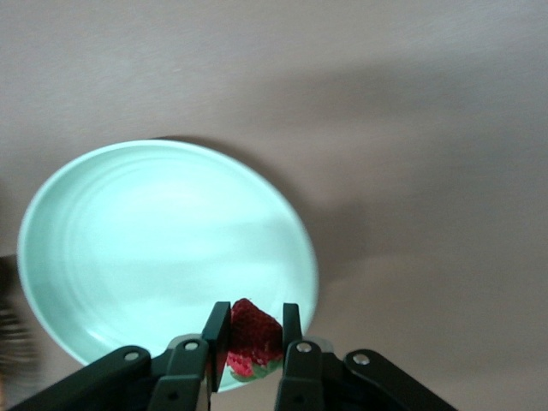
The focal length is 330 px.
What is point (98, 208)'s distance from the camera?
0.740 feet

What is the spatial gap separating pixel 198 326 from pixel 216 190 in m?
0.113

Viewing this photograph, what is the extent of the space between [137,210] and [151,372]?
0.459 ft

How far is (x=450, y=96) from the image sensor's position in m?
0.206

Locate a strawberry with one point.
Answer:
(253, 338)

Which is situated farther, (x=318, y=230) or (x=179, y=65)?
(x=318, y=230)

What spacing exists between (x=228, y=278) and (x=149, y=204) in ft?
0.252

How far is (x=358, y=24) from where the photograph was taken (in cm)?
19.3

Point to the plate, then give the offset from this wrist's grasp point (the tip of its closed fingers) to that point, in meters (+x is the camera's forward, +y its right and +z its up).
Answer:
(128, 248), offset (0.073, -0.096, 0.034)

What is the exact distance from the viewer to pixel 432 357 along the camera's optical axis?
27.8 cm

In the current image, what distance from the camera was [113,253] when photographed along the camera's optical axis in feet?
0.784

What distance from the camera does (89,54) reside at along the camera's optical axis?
0.198m

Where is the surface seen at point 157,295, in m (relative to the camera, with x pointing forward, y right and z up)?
(0.251, -0.091, -0.066)

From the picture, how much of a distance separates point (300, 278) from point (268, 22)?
0.164m

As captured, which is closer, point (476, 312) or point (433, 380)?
point (476, 312)

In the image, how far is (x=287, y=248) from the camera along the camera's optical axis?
0.229 m

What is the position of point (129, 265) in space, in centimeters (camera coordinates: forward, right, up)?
(24.2, -10.8, -4.1)

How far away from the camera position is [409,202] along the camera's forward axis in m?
0.230

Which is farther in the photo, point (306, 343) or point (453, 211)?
point (453, 211)
